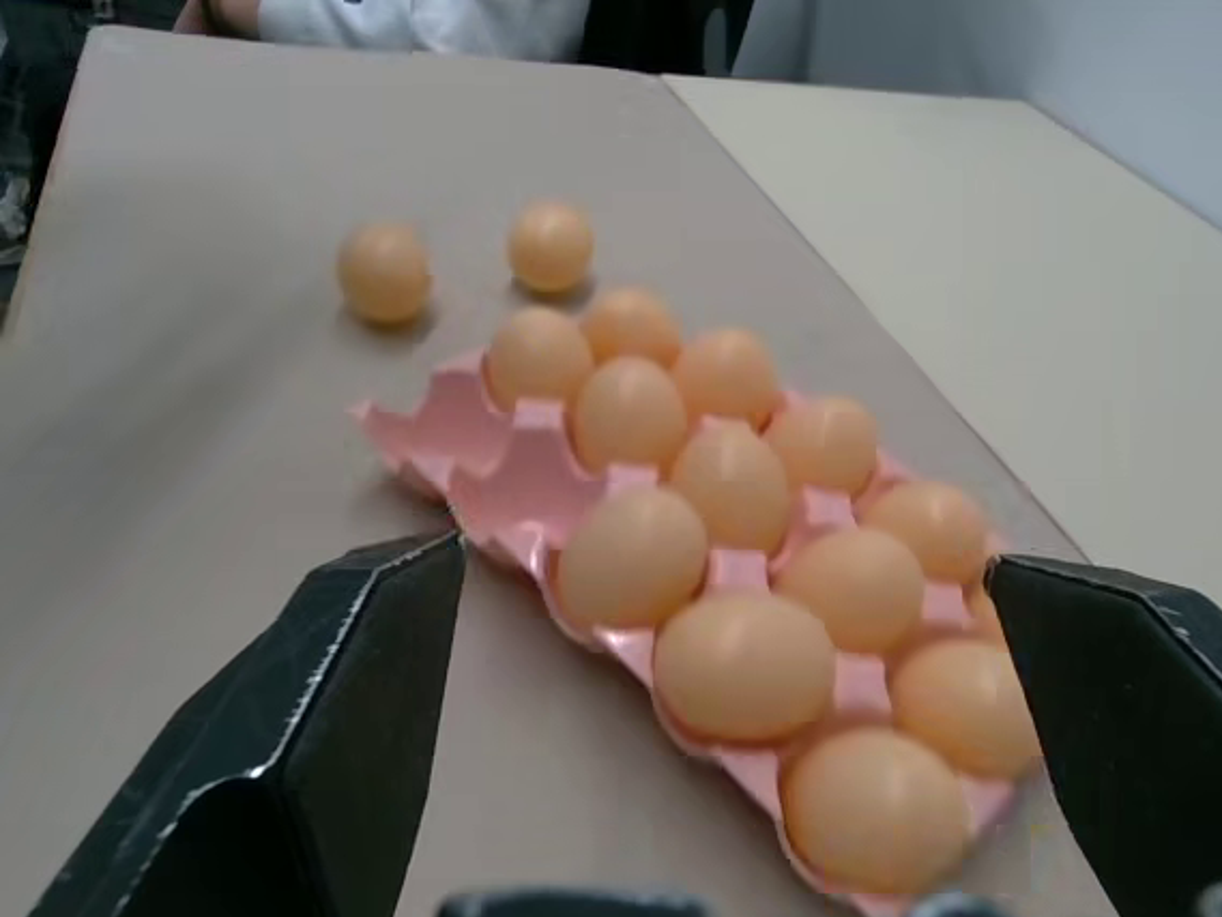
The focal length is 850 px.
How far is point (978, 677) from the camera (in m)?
0.226
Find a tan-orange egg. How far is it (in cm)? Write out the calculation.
Position in the image: (875, 810)
Edges: (812, 750), (940, 877)
Size in the image = √((940 − 812)² + (877 − 750)²) = 180 px
True size ≈ 4.1 cm
Depth = focal length × true size ÷ size in the image = 850 × 4.1 ÷ 180 = 19.4 cm
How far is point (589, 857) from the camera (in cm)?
21.5
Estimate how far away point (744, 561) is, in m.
0.252
